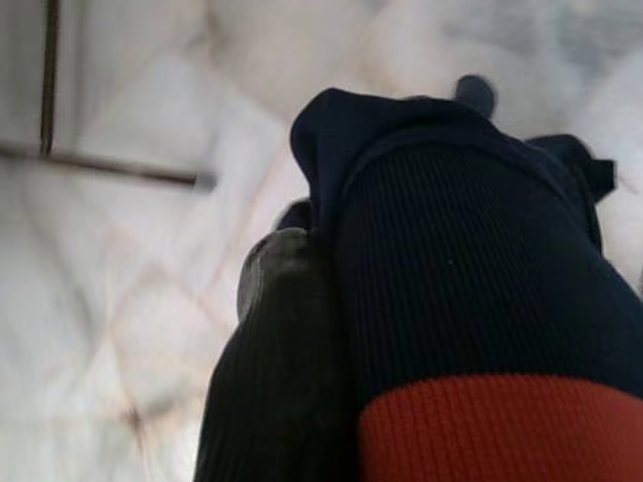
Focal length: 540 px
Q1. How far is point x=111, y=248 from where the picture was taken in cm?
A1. That's 82.1 centimetres.

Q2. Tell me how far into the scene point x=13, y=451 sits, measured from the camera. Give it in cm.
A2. Point x=13, y=451 sits about 91.0 centimetres away.

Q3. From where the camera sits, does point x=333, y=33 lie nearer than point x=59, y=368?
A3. Yes.

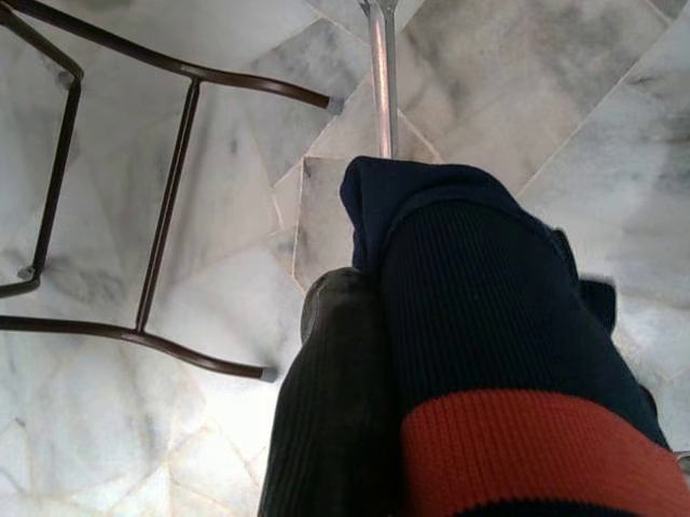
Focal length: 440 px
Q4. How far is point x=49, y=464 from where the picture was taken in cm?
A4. That's 84.9 centimetres.

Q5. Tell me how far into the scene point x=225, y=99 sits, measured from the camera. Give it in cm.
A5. Point x=225, y=99 sits about 73.7 centimetres away.

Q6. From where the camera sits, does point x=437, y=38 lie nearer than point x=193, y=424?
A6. Yes.

